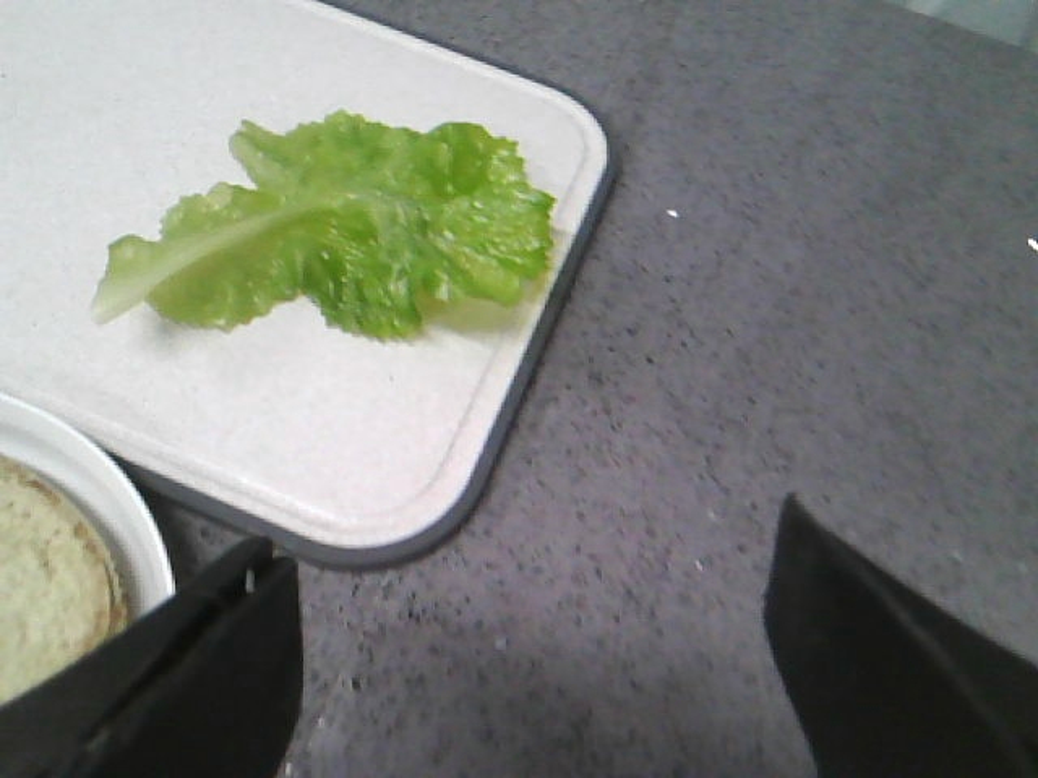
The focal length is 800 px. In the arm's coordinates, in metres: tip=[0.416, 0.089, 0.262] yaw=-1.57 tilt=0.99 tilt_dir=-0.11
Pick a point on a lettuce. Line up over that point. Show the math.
Lettuce: at (373, 219)
Where the gripper would land: (461, 766)
Gap right in the image ≈ -0.041 m
Gap up in the image ≈ 0.176 m
Image right, in the arm's axes = (cos(yaw), sin(yaw)) = (cos(-1.57), sin(-1.57)) = (0.001, -1.000)
Image up, in the arm's axes = (-sin(yaw), cos(yaw)) = (1.000, 0.001)
Move = gap right × image right + gap up × image up = -0.041 × (0.001, -1.000) + 0.176 × (1.000, 0.001) = (0.176, 0.041) m
Target = tip + move = (0.416, 0.089) + (0.176, 0.041) = (0.592, 0.130) m
Distance to move = √(0.176² + 0.041²) = 0.181 m
Lined up to begin with (within 0.02 m)? 0.181 ≥ 0.02, so no
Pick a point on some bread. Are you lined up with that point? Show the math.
Bread: at (62, 600)
Where the gripper would land: (461, 766)
Gap right in the image ≈ -0.108 m
Gap up in the image ≈ 0.034 m
Image right, in the arm's axes = (cos(yaw), sin(yaw)) = (cos(-1.57), sin(-1.57)) = (0.001, -1.000)
Image up, in the arm's axes = (-sin(yaw), cos(yaw)) = (1.000, 0.001)
Move = gap right × image right + gap up × image up = -0.108 × (0.001, -1.000) + 0.034 × (1.000, 0.001) = (0.034, 0.108) m
Target = tip + move = (0.416, 0.089) + (0.034, 0.108) = (0.450, 0.197) m
Distance to move = √(0.034² + 0.108²) = 0.113 m
Lined up (within 0.02 m)? 0.113 ≥ 0.02, so no
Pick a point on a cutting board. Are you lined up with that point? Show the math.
Cutting board: at (347, 446)
Where the gripper would land: (461, 766)
Gap right in the image ≈ -0.042 m
Gap up in the image ≈ 0.094 m
Image right, in the arm's axes = (cos(yaw), sin(yaw)) = (cos(-1.57), sin(-1.57)) = (0.001, -1.000)
Image up, in the arm's axes = (-sin(yaw), cos(yaw)) = (1.000, 0.001)
Move = gap right × image right + gap up × image up = -0.042 × (0.001, -1.000) + 0.094 × (1.000, 0.001) = (0.094, 0.042) m
Target = tip + move = (0.416, 0.089) + (0.094, 0.042) = (0.510, 0.131) m
Distance to move = √(0.094² + 0.042²) = 0.103 m
Lined up (within 0.02 m)? 0.103 ≥ 0.02, so no
